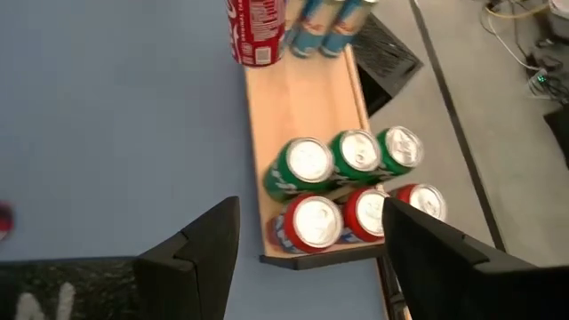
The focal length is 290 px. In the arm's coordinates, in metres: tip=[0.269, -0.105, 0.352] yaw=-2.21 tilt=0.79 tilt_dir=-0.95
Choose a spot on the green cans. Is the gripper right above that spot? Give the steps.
Green cans: pixel (307, 164)
Going straight down, the gripper lands at: (225, 259)
Gap right in the picture: about 0.068 m
Gap up in the picture: about 0.097 m
Picture right, in the arm's axes = (cos(yaw), sin(yaw)) = (cos(-2.21), sin(-2.21)) = (-0.597, -0.803)
Picture up, in the arm's axes = (-sin(yaw), cos(yaw)) = (0.803, -0.597)
Move = gap right * picture right + gap up * picture up = 0.068 * (-0.597, -0.803) + 0.097 * (0.803, -0.597) = (0.037, -0.113) m
New position = tip + move = (0.269, -0.105) + (0.037, -0.113) = (0.306, -0.218) m
Length of the move = sqrt(0.037^2 + (-0.113)^2) = 0.119 m
Lined up (within 0.02 m)? 0.119 >= 0.02, so no
